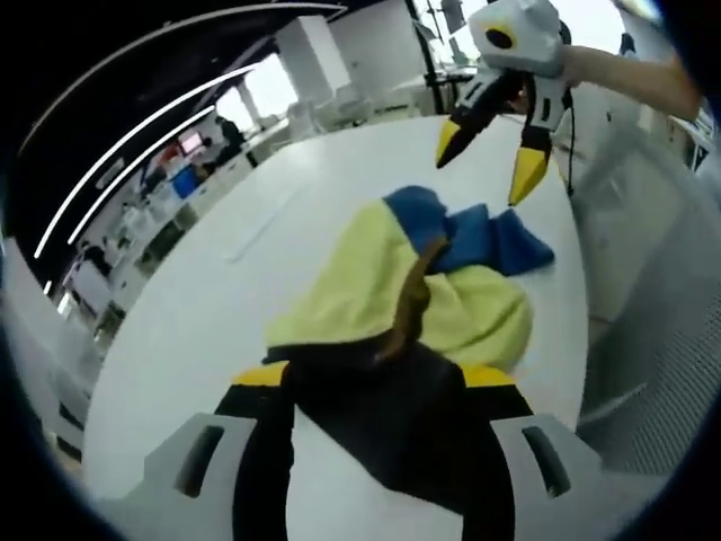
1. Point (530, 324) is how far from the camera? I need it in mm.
177
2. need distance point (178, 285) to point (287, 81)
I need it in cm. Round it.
599
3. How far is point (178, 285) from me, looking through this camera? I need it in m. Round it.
0.49
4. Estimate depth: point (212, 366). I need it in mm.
267
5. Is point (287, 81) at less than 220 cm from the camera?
no
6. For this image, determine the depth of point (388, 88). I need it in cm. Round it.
390
